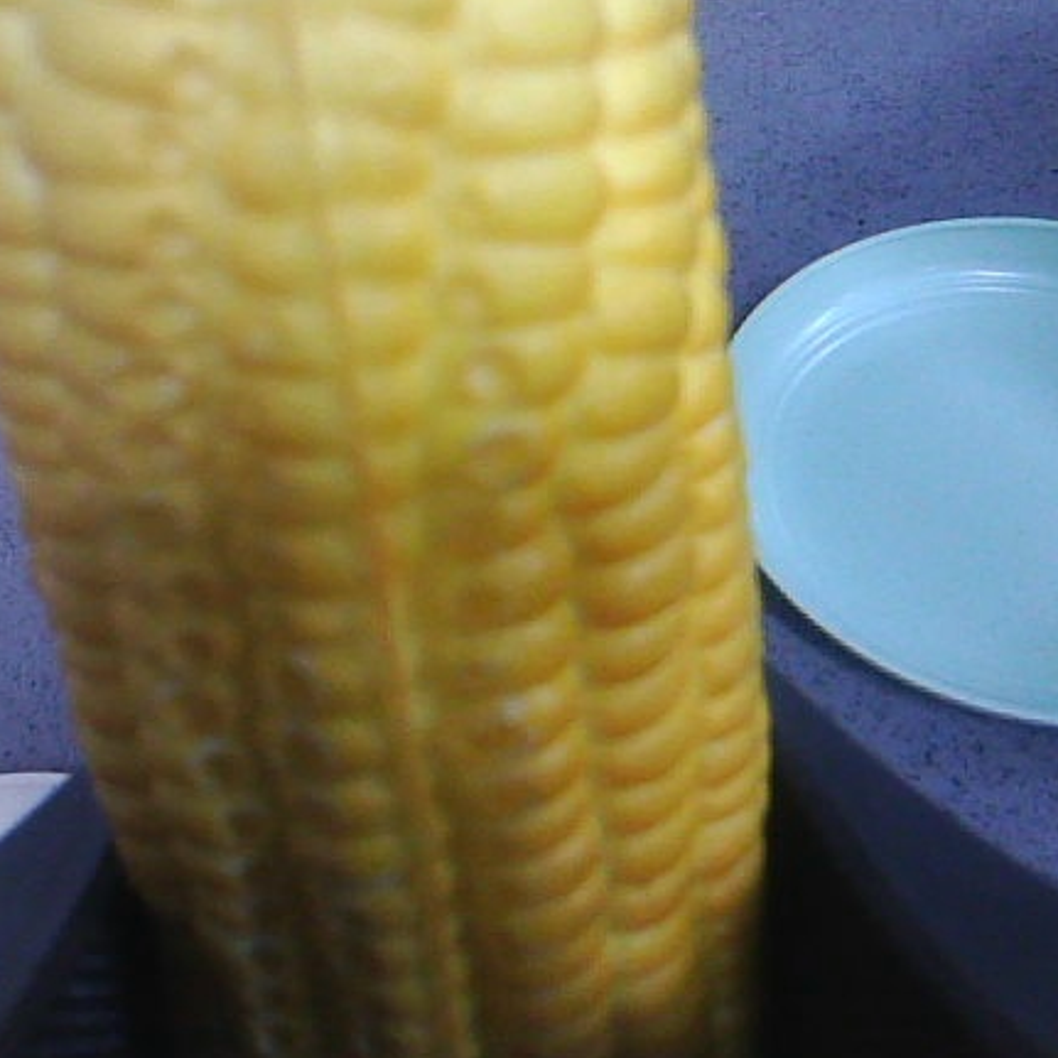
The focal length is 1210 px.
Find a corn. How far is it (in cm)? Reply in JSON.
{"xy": [327, 182], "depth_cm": 6.0}
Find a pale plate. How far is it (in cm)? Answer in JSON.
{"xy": [1010, 416], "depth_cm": 40.7}
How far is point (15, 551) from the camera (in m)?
0.448
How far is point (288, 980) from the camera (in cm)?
8.2
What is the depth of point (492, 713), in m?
0.072
